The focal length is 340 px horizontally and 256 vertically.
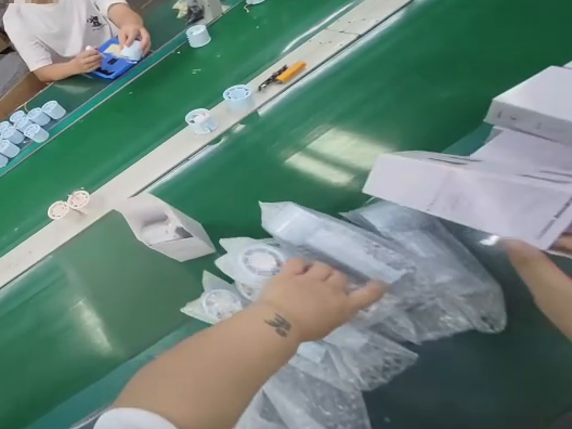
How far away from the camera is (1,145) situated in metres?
0.753

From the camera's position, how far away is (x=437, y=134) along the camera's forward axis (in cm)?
83.8

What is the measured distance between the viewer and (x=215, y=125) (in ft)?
2.513

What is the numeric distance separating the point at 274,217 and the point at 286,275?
0.105 m

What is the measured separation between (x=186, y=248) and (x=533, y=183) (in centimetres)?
39.4

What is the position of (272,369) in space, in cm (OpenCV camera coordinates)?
(-1.8, 19.0, 40.0)

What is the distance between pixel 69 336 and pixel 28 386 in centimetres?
14.4

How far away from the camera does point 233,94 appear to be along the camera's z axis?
2.463ft

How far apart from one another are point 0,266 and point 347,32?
105.9 centimetres

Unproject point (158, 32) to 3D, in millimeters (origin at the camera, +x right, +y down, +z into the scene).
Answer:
(-315, -744, 962)

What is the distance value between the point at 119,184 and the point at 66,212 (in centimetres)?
14.5

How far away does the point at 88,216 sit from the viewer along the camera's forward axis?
0.704 meters

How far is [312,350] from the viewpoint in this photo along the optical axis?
1.876 feet

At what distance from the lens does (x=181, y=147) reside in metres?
0.739

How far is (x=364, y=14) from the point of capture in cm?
88.9

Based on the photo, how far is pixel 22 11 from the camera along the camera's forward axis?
773 millimetres

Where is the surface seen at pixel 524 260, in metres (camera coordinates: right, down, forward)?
(0.186, 0.046, 0.485)
